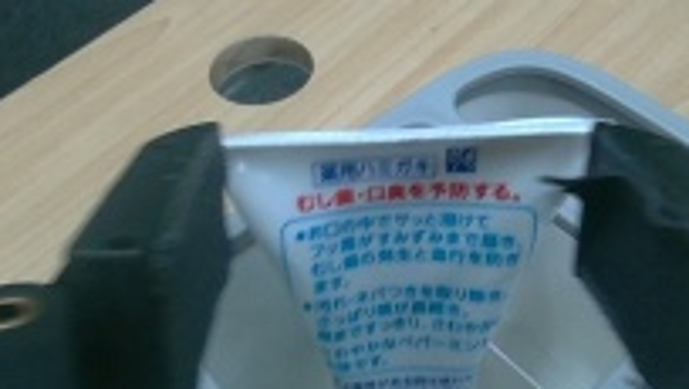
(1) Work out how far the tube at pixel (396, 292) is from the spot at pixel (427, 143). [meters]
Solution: 0.024 metres
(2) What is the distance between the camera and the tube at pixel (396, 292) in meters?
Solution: 0.109 metres
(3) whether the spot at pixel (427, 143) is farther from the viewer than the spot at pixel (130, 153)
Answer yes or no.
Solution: No
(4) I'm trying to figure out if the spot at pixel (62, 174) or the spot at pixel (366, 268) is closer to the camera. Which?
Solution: The spot at pixel (366, 268)
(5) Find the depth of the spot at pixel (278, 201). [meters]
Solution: 0.103 metres
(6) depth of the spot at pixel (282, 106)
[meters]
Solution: 0.335 metres
